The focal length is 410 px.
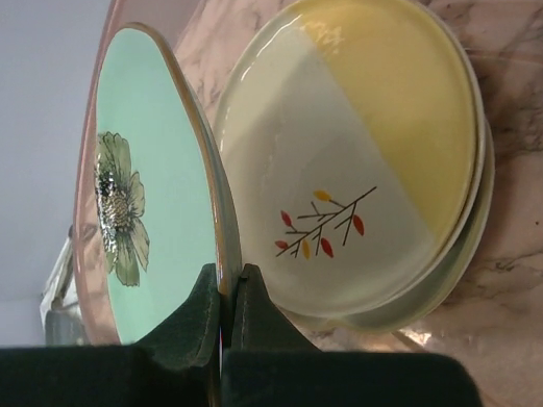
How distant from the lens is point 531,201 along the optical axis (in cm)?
23.6

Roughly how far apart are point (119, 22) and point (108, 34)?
0.011 meters

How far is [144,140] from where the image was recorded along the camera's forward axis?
0.211 metres

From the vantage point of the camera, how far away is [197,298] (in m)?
0.109

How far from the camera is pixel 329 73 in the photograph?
0.262m

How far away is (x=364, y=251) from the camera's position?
0.246 m

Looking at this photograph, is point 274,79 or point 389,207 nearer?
point 389,207

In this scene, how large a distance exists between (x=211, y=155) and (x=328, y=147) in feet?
0.455

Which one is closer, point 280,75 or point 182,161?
point 182,161

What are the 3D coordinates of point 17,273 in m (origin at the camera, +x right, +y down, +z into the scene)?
(-0.558, 0.153, 0.858)

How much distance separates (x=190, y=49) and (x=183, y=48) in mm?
15

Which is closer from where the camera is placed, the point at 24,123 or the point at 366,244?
the point at 366,244

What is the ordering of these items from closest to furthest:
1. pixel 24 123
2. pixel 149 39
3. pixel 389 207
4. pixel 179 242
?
1. pixel 149 39
2. pixel 179 242
3. pixel 389 207
4. pixel 24 123

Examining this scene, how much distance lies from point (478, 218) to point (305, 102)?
12.5cm

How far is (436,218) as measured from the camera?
21.6 centimetres

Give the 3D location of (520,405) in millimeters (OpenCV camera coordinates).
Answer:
(142, 116, 234)

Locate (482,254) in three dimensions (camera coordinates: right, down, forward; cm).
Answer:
(12.8, 3.1, 25.3)

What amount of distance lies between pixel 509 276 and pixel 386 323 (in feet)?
0.249

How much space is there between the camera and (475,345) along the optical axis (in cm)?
25.1

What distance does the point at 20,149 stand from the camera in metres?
0.568

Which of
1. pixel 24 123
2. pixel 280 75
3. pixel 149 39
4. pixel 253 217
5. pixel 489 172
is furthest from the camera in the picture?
pixel 24 123

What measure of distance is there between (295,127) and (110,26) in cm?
13.9

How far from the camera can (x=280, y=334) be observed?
0.276 ft
